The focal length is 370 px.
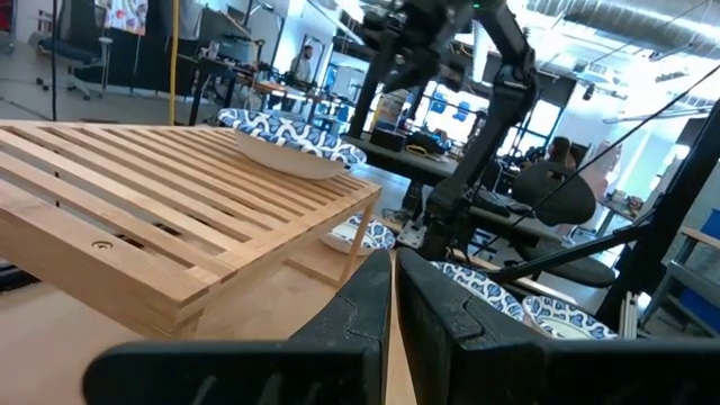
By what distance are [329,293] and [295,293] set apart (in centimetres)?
5.4

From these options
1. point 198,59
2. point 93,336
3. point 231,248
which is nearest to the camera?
point 231,248

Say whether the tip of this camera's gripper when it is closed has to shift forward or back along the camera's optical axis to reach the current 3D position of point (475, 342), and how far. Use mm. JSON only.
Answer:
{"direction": "back", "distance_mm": 53}

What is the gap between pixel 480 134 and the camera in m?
0.755

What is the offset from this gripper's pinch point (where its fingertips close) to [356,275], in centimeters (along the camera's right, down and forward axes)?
(-1.2, -0.3, -2.3)

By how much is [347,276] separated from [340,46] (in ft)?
15.180

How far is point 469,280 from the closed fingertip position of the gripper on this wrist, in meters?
0.622

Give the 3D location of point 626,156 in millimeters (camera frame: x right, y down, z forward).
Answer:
(3018, -562, 4137)

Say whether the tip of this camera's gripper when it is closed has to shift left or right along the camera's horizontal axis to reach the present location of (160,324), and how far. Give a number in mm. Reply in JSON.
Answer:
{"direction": "left", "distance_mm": 104}

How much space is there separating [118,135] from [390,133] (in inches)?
36.79

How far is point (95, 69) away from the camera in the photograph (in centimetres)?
366.9

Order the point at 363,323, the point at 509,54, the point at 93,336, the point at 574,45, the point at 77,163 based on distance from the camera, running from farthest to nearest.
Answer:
the point at 574,45, the point at 509,54, the point at 93,336, the point at 77,163, the point at 363,323

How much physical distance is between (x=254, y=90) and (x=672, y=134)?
14.567 ft

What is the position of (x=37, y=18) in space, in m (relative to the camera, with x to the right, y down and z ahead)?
(-3.374, -1.943, 3.746)

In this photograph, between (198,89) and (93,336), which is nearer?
(93,336)

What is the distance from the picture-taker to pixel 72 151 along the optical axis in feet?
0.908

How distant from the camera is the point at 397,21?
0.520 meters

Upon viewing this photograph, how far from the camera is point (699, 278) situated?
263.5 centimetres

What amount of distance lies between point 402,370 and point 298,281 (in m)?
0.196

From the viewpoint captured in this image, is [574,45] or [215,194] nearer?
[215,194]

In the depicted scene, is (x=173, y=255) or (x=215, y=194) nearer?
(x=173, y=255)

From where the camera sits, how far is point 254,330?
0.414 meters

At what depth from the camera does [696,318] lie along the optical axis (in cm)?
259.3

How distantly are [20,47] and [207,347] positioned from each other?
5.704m

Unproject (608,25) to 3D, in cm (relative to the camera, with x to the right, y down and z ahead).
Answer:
(230.1, -169.6, 338.1)

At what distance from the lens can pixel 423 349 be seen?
3.06 inches

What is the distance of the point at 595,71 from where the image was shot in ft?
14.194
